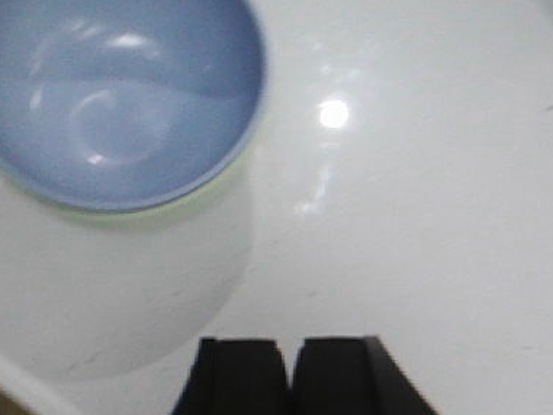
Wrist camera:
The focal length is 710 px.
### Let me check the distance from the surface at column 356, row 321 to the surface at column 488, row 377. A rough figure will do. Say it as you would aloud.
Seven centimetres

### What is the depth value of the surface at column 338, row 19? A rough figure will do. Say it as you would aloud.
Forty-two centimetres

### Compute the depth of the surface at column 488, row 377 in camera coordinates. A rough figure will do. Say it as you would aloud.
Thirty-three centimetres

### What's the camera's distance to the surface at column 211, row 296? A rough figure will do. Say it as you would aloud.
Thirty-five centimetres

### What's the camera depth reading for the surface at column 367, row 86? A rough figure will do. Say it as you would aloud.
Forty centimetres

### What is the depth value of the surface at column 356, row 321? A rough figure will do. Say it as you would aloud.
Thirty-four centimetres

